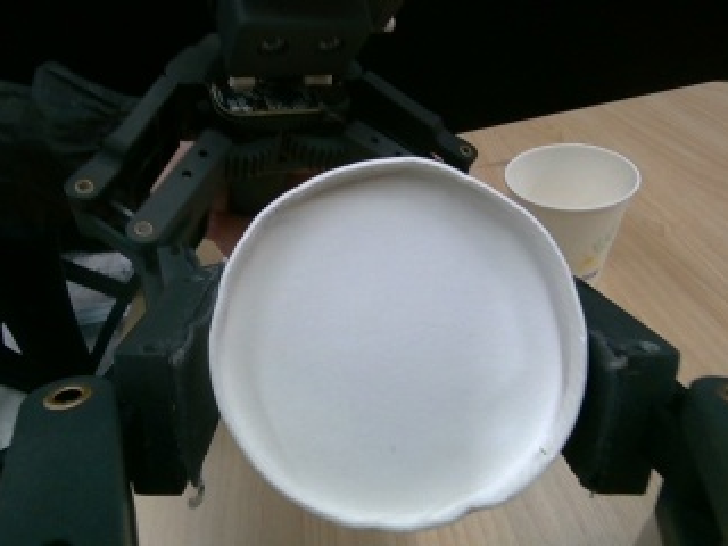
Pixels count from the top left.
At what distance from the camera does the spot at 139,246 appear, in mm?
Somewhere near 136 millimetres.
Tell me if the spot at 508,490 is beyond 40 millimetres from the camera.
Yes.
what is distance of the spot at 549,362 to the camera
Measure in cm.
It's roughly 7.7 centimetres from the lens.
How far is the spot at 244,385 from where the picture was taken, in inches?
Depth: 2.9 inches.
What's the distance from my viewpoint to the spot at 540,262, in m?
I'd say 0.079 metres.
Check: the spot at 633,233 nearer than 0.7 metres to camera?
Yes.
